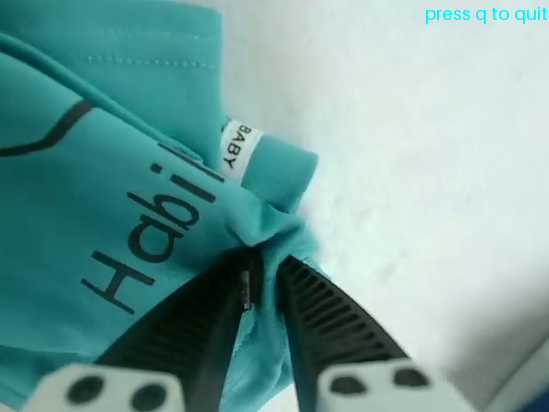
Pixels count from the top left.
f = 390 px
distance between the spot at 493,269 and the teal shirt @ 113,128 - 13.4 cm
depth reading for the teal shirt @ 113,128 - 10.3 cm
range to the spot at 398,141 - 12.2 cm
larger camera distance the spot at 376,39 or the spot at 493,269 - the spot at 493,269
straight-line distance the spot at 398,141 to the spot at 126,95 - 8.1 cm
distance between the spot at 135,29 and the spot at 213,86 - 2.4 cm
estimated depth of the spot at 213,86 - 10.7 cm
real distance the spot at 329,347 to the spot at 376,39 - 8.4 cm
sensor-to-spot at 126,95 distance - 10.5 cm
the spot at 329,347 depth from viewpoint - 8.7 cm
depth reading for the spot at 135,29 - 10.1 cm
